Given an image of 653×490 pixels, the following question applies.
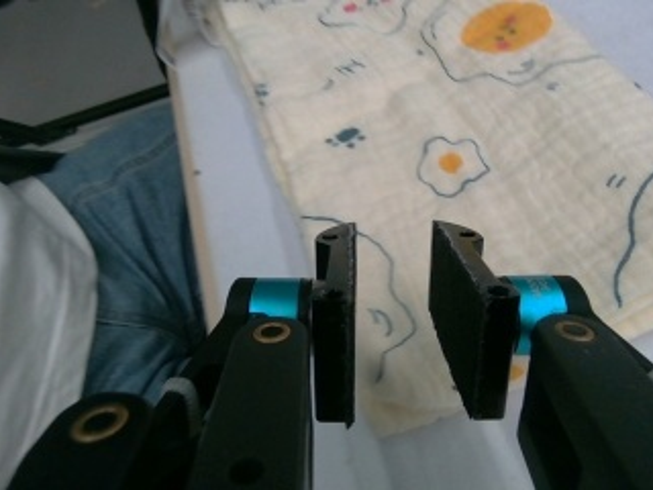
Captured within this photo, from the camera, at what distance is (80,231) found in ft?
1.049

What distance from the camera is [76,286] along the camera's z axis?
27.8cm

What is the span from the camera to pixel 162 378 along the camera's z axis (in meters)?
0.276

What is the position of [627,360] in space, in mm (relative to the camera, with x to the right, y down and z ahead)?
(41, 16, 58)

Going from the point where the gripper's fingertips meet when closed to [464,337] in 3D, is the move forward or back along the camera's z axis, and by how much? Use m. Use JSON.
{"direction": "back", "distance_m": 0.031}

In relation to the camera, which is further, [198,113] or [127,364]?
[127,364]

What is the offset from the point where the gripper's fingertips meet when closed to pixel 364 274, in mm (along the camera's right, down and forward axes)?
(-1, 4, 45)

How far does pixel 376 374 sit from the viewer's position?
0.445ft

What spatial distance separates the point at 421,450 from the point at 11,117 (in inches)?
70.24

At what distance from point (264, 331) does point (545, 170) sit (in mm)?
138

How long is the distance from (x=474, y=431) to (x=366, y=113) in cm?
14.4

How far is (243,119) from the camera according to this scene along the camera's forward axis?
0.227 metres

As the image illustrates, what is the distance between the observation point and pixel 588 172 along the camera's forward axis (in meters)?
0.156

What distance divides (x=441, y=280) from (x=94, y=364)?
243 millimetres

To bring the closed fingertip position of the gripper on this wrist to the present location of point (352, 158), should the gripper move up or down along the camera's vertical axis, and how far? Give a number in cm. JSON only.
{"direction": "up", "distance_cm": 4.4}

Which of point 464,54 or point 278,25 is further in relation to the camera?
point 278,25

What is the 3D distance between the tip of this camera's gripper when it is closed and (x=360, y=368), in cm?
4.1

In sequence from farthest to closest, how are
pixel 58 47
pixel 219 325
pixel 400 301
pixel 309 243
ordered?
pixel 58 47 > pixel 309 243 > pixel 400 301 > pixel 219 325

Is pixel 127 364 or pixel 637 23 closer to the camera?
pixel 637 23

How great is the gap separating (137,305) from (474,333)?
272 mm

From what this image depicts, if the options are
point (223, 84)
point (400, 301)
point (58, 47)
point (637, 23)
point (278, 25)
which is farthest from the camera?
point (58, 47)

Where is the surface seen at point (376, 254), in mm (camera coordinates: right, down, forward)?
(18, 3, 161)

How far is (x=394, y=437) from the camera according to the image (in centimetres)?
12.5

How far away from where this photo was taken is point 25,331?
243 millimetres

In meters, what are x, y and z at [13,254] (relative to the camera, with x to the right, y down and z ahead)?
(-0.175, 0.005, 0.256)

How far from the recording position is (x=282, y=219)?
0.597 feet
